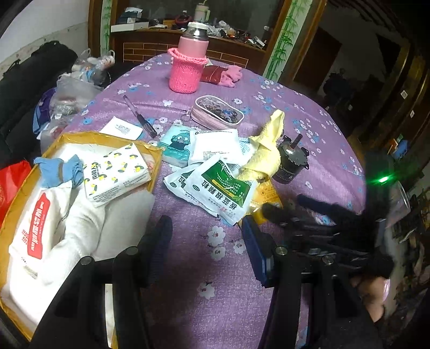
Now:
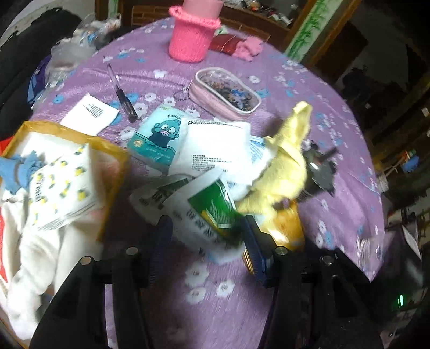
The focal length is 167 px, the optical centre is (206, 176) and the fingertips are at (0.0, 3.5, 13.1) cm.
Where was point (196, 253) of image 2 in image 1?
[214, 217]
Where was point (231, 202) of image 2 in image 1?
[231, 174]
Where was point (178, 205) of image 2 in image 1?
[196, 180]
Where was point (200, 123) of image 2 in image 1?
[203, 132]
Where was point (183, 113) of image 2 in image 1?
[191, 128]
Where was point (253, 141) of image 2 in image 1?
[241, 141]
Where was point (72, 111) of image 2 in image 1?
[103, 130]
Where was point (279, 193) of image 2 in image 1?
[261, 171]
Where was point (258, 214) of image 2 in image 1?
[247, 181]
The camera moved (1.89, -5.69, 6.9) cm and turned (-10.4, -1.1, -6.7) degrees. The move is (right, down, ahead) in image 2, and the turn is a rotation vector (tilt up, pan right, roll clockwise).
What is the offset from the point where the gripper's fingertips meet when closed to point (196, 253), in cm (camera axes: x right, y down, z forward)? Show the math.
Same point in image 1: (214, 217)
Lens distortion: too large to triangulate
Depth ≈ 14.9 cm
Right of the camera ≈ -1.0 cm
Down from the camera ≈ 7.5 cm
Offset = (right, down, depth) - fingertips = (-1.0, 7.5, 14.9) - (0.0, 3.5, 13.1) = (-1.0, 4.0, 1.8) cm
Would closing now pinch that exact spot? no
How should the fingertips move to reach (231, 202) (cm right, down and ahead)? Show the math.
Same point in image 1: (231, 174)
Lens distortion: small
With the camera's turn undone = (231, 174) rotated by (10.4, 1.1, 6.7) degrees = (237, 147)
Parallax in y = 147 - 202 = -55 px
Pixels from centre = 147 - 176 = -29 px
Depth = (focal length × move down - pixels from centre × move ahead) / parallax = (167 × (-5.69) - (-29) × 6.9) / (-55) = (-950.23 - (-200.1)) / (-55) = -750.13 / (-55) = 13.6 cm
Right of the camera = (x - centre x) × depth / focal length = (231 - 206) × 13.6 / 167 = 2.0 cm
Down from the camera = (y - centre y) × depth / focal length = (202 - 176) × 13.6 / 167 = 2.1 cm
Offset = (right, down, depth) - fingertips = (2.0, 2.1, 13.6) - (0.0, 3.5, 13.1) = (2.0, -1.4, 0.5) cm
Would closing now pinch that exact spot? maybe
